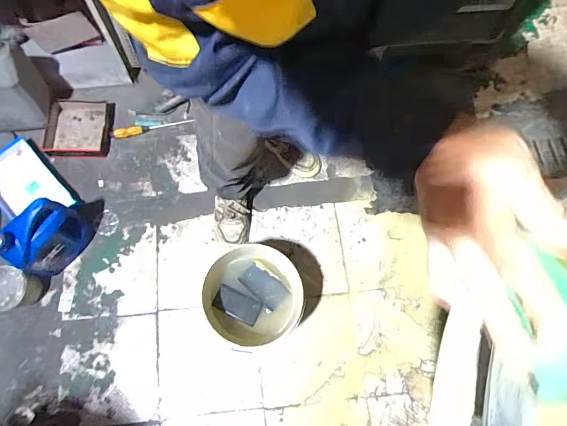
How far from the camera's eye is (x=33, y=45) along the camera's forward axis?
122.9 centimetres

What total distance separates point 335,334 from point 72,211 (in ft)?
3.137

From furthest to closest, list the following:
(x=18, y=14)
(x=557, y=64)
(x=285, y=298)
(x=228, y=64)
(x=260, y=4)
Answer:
(x=557, y=64) → (x=18, y=14) → (x=285, y=298) → (x=228, y=64) → (x=260, y=4)

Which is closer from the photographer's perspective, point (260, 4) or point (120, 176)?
point (260, 4)

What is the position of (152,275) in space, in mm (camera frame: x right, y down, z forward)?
(-440, 208, 1245)

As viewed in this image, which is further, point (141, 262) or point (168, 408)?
point (141, 262)

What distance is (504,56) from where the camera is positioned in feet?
5.328

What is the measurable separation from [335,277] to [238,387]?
458mm

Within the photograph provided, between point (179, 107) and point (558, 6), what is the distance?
5.441ft

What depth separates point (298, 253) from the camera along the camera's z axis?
1291mm

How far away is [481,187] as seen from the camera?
265 mm

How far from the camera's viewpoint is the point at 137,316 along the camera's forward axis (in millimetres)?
1216

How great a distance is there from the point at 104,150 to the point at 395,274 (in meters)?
1.115

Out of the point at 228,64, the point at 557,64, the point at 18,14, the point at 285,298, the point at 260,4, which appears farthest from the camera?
the point at 557,64

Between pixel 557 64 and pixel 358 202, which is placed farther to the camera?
pixel 557 64

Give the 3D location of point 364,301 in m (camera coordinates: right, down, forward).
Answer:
(0.260, 0.286, 1.268)

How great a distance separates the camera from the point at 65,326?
1201mm

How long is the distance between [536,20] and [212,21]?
1958mm

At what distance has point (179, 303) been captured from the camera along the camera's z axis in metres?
1.229

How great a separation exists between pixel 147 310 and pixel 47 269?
34.5 centimetres

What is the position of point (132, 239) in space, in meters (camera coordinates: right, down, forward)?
(-0.522, 0.092, 1.276)

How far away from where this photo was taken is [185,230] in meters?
1.299

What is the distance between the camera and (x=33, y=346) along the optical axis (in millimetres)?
1179
